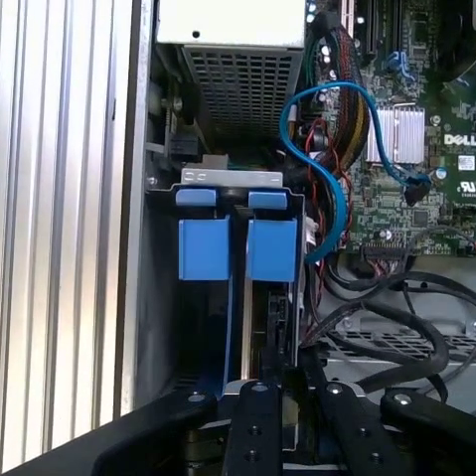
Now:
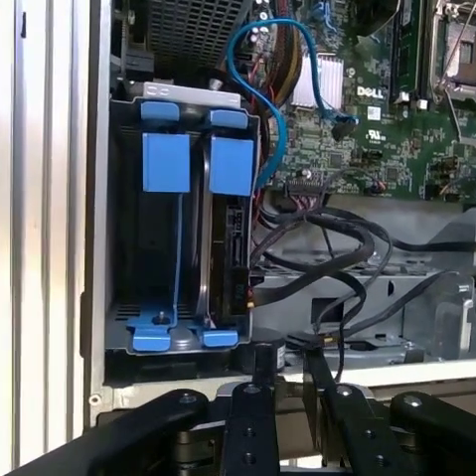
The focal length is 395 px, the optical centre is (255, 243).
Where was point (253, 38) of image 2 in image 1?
[322, 97]
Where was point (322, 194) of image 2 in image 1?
[405, 257]
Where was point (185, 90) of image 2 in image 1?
[224, 174]
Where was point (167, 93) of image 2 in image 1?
[204, 178]
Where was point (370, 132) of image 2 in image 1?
[462, 184]
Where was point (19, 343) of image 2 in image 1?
[96, 403]
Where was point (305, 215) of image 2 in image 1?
[383, 283]
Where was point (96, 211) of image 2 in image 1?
[127, 304]
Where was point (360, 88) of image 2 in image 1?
[447, 137]
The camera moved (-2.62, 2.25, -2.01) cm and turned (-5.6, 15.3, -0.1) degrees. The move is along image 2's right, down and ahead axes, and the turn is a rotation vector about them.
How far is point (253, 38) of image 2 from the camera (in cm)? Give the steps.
Same point in image 1: (322, 97)
Lens distortion: small
Corrected for the turn = (322, 97) rotated by (5.6, -15.3, 0.1) degrees = (217, 53)
Parallax in x = 217 - 253 = -36 px
Pixels from centre = 217 - 255 = -38 px
Depth = (focal length * move right - pixels from centre * move ahead) / parallax = (395 * (-2.62) - (-38) * (-2.01)) / (-36) = (-1034.9 - 76.38) / (-36) = -1111.28 / (-36) = 30.9 cm
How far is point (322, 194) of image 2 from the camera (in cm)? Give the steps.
Same point in image 1: (405, 257)
Lens distortion: small
Corrected for the turn = (405, 257) rotated by (5.6, -15.3, 0.1) degrees = (293, 219)
Parallax in x = 293 - 322 = -29 px
Pixels from centre = 293 - 255 = 38 px
Depth = (focal length * move right - pixels from centre * move ahead) / parallax = (395 * (-2.62) - 38 * (-2.01)) / (-29) = (-1034.9 - (-76.38)) / (-29) = -958.52 / (-29) = 33.1 cm
